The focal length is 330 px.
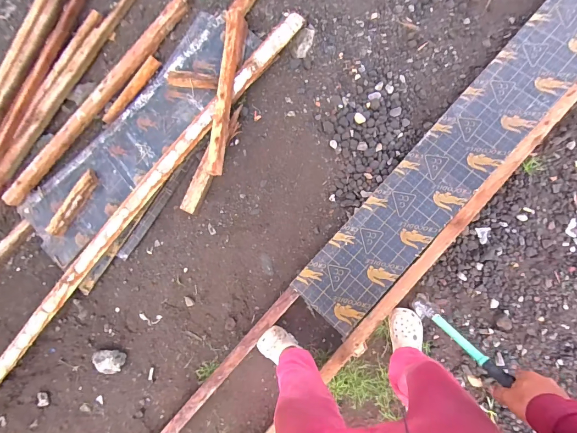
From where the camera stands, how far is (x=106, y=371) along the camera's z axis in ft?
4.097

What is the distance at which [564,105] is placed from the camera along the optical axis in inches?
41.52

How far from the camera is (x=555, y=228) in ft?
3.575

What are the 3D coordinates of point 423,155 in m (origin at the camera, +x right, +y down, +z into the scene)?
(0.465, -0.211, 1.125)

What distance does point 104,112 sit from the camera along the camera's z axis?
136.8cm

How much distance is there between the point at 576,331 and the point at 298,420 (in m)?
0.977

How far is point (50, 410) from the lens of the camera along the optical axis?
1.260 m

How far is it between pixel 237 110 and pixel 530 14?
3.584ft

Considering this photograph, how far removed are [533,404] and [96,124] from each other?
1.616 metres

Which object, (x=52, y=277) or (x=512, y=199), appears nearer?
(x=512, y=199)

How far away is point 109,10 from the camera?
4.441ft

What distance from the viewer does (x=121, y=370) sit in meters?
1.257

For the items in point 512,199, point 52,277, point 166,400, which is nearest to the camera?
point 512,199

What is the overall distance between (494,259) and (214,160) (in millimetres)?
1010

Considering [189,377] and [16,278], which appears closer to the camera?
[189,377]

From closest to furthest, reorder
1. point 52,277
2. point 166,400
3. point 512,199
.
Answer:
1. point 512,199
2. point 166,400
3. point 52,277

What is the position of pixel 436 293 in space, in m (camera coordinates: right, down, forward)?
(0.511, 0.265, 1.127)

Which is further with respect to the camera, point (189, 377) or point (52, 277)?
point (52, 277)

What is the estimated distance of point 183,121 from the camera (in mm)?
1274

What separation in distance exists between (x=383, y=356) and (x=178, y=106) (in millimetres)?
1215

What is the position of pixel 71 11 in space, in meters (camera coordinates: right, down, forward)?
(-0.872, -0.823, 1.313)

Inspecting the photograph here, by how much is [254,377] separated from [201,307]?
32.2 centimetres

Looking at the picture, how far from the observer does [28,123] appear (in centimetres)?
135.1
